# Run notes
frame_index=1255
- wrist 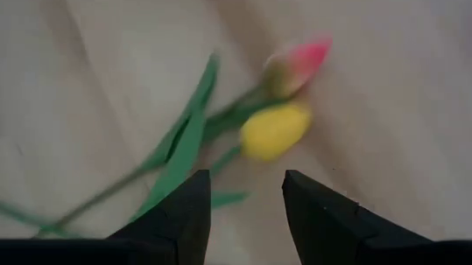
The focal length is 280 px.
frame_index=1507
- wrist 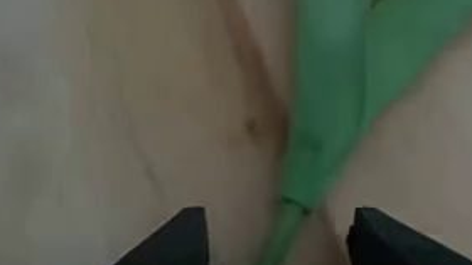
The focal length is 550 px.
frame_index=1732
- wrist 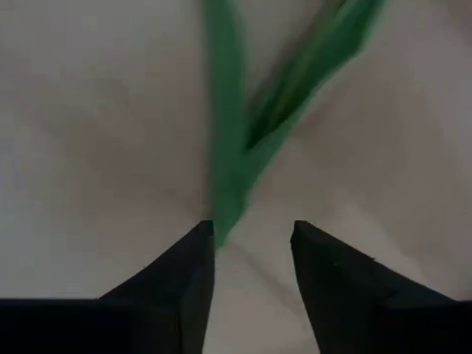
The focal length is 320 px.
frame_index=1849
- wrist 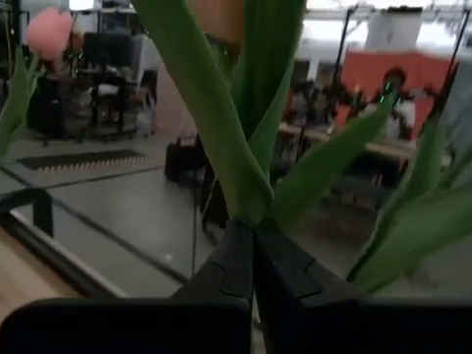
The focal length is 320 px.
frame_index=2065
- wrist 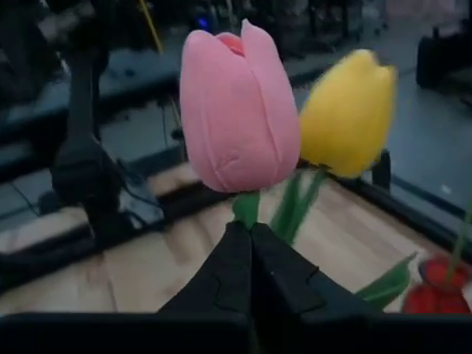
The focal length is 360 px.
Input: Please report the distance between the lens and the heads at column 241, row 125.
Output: 9.3 centimetres
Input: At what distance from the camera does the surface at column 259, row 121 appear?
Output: 9.4 centimetres
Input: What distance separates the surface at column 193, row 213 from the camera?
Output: 59.9 centimetres
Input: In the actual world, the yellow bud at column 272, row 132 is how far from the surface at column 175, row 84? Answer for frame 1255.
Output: 9.1 centimetres
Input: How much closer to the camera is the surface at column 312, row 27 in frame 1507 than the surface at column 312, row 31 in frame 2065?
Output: 456.5 centimetres
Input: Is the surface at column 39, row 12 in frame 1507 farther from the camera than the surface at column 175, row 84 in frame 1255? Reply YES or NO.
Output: NO
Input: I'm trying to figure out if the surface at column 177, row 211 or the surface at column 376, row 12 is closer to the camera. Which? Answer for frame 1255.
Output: the surface at column 177, row 211
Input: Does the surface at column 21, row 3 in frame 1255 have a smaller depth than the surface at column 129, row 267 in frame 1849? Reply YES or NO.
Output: YES
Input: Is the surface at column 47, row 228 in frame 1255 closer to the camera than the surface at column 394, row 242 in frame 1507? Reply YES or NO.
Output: NO
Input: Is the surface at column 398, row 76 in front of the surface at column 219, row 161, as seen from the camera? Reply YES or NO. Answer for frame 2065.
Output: NO
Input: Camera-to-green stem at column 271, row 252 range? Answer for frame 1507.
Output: 10.8 centimetres
